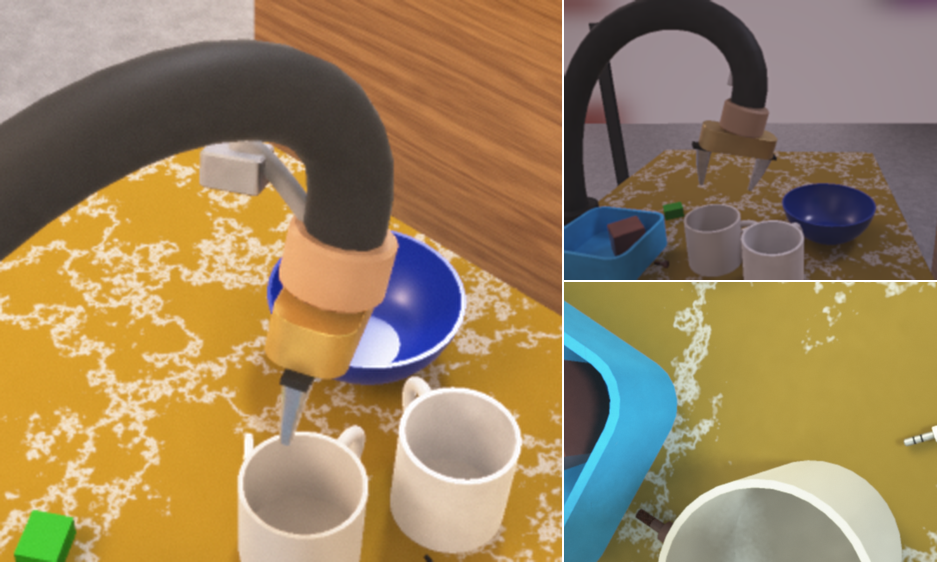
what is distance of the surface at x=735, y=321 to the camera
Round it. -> The camera is 0.28 m from the surface at x=735, y=321.
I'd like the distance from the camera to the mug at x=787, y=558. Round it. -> It's about 0.27 m away.
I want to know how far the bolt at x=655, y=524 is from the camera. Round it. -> 0.29 m, roughly.
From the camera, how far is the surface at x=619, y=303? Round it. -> About 0.31 m from the camera.
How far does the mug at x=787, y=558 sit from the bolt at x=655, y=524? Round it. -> Roughly 0.07 m in a straight line.
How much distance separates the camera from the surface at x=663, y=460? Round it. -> The camera is 0.30 m from the surface at x=663, y=460.
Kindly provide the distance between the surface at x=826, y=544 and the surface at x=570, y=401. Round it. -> About 0.14 m, straight-line.
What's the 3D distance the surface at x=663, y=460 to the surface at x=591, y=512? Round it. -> Around 0.05 m.
